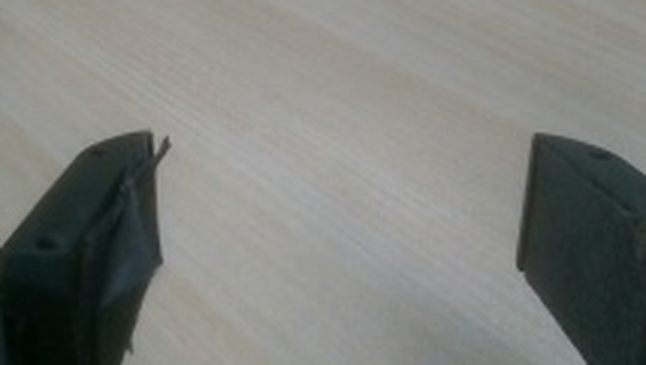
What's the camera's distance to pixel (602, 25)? 7.0 in
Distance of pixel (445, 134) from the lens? 6.7 in
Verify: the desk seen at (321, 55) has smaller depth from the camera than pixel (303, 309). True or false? false
